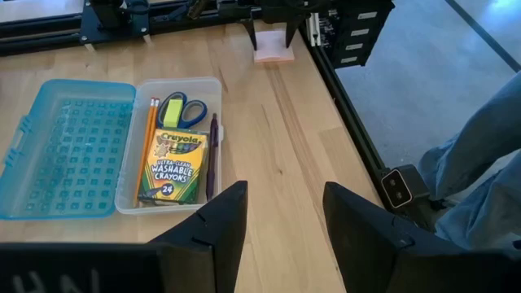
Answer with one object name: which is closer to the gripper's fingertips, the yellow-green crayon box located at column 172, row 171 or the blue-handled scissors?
the yellow-green crayon box
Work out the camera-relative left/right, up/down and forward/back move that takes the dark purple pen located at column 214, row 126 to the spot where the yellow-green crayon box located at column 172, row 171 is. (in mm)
left 45 mm, down 63 mm and back 53 mm
